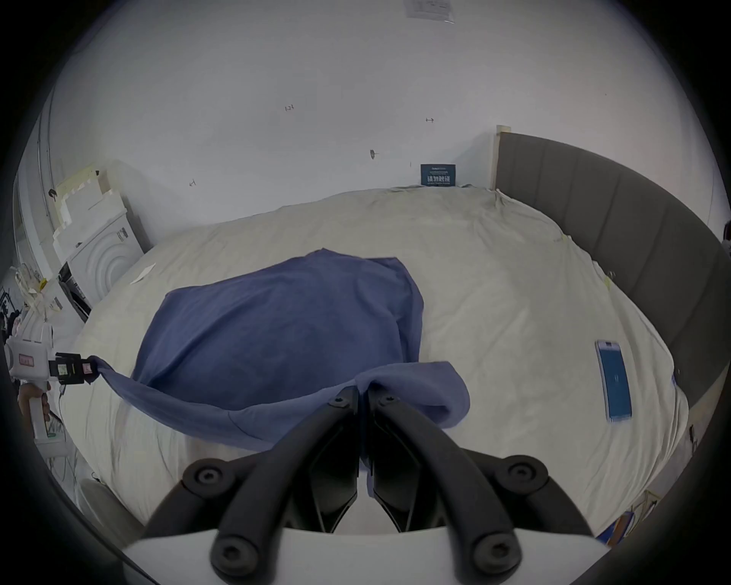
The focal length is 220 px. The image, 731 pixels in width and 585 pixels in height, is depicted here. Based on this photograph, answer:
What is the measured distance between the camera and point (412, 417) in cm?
7.2

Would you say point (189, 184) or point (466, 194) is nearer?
point (466, 194)

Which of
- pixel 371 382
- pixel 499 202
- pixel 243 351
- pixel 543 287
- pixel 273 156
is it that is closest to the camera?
pixel 371 382

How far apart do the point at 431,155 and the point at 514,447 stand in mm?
1064

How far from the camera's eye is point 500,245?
45.9 cm

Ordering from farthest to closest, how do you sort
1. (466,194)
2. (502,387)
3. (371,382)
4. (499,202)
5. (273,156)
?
1. (273,156)
2. (466,194)
3. (499,202)
4. (502,387)
5. (371,382)

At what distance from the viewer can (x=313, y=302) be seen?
0.374m

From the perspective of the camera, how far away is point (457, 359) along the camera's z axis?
11.04 inches

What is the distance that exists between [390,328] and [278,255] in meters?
0.388

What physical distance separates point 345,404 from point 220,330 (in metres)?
0.386

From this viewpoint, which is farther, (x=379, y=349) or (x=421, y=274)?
(x=421, y=274)

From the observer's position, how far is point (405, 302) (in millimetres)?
345

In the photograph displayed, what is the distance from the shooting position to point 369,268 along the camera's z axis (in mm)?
409

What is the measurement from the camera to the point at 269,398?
0.259 metres

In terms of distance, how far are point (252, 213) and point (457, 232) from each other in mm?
992

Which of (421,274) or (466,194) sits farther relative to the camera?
(466,194)

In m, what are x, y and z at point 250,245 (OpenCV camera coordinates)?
(-0.375, -0.153, 0.628)

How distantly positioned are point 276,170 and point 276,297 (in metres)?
0.786

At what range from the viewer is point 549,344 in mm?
259

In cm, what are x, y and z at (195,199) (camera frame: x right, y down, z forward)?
(-95.8, -52.7, 89.4)

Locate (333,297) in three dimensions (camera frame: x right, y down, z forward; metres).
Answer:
(-0.056, 0.007, 0.374)

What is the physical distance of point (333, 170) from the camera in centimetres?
88.5

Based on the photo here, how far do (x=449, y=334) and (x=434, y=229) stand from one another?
342mm
